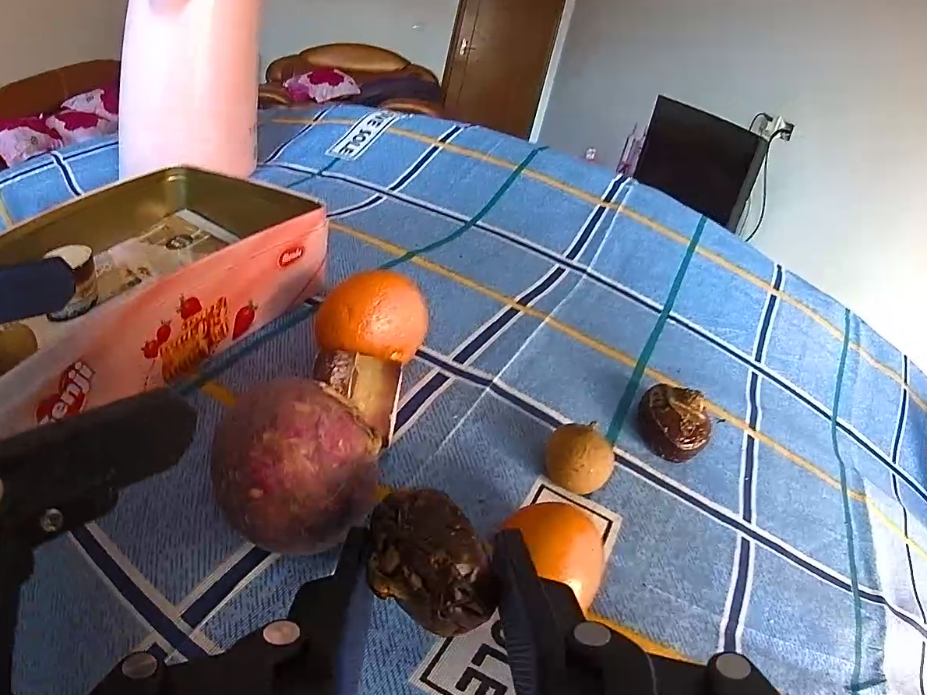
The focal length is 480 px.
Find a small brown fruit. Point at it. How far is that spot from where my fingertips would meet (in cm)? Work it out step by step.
Where the fingertips would meet: at (435, 550), depth ≈ 12.9 cm
Small brown fruit: at (579, 453), depth ≈ 16.6 cm
Ahead = object depth - fingertip depth = 16.6 - 12.9 = 3.7 cm
Right of the fingertips ≈ 5.2 cm
Down from the fingertips ≈ -2.4 cm
Straight-line distance = sqrt(ahead^2 + right^2 + down^2) = sqrt(3.7^2 + 5.2^2 + (-2.4)^2) = 6.8 cm
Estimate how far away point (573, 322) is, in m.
0.271
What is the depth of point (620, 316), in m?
0.287
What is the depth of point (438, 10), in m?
2.904
